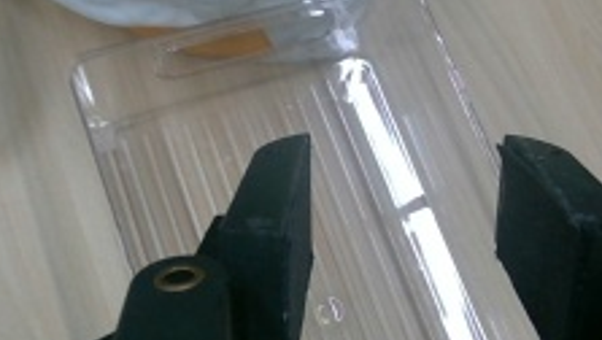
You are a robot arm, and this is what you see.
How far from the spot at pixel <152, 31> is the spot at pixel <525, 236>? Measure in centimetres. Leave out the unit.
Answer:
25.7
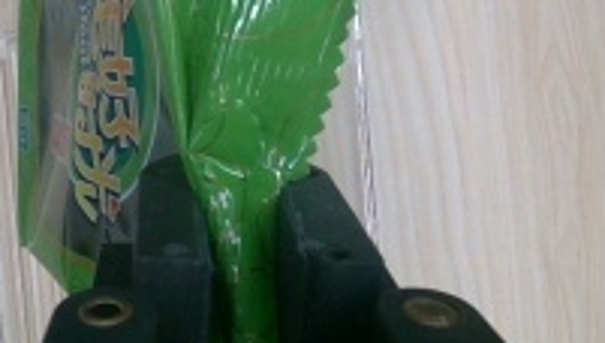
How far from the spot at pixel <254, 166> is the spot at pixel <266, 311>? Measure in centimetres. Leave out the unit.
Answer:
1.8
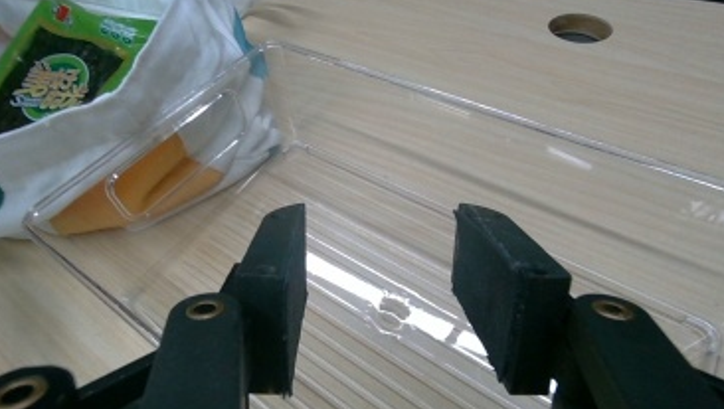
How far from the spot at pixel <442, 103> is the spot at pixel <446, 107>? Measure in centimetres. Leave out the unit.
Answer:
0.6
